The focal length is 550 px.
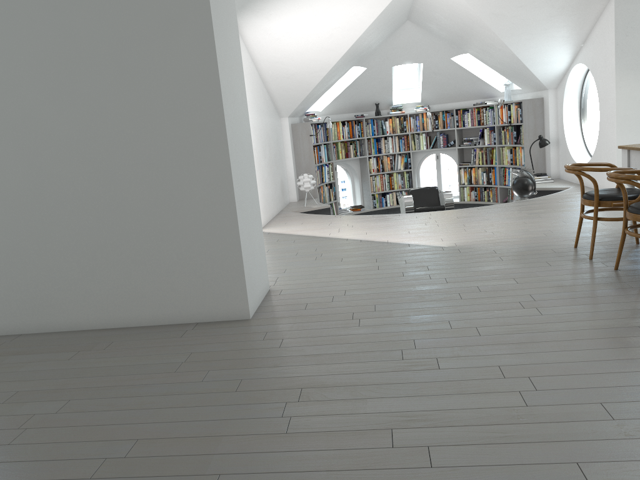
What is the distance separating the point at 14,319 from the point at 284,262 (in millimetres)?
2292

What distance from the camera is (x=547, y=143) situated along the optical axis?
8923 mm

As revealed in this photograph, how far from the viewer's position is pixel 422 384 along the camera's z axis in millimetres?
2577

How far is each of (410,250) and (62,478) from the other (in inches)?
146

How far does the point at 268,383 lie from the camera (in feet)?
9.02

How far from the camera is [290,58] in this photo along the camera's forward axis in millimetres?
7710

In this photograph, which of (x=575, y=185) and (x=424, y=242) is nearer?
(x=424, y=242)

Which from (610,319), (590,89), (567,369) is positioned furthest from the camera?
(590,89)

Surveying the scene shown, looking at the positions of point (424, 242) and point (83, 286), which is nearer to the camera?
point (83, 286)

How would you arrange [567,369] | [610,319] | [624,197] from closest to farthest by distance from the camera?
[567,369] < [610,319] < [624,197]

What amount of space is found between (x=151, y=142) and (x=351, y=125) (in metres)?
7.87

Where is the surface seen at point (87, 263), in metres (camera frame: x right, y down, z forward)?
(-1.59, 0.27, 3.79)

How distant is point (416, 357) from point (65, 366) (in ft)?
6.65

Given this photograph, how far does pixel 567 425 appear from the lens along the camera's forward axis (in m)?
2.12

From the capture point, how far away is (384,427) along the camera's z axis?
2.24 meters

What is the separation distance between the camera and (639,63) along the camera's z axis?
6.80 metres

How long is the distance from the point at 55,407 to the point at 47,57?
2.19m

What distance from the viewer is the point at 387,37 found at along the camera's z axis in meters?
9.46

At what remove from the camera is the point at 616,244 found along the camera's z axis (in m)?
4.69

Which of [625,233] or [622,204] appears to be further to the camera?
[622,204]

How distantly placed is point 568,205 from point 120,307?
530 cm

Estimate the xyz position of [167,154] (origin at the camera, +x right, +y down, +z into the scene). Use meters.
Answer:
(-0.99, -0.45, 3.60)

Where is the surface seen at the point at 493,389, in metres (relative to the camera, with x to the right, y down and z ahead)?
(0.77, 0.74, 2.46)
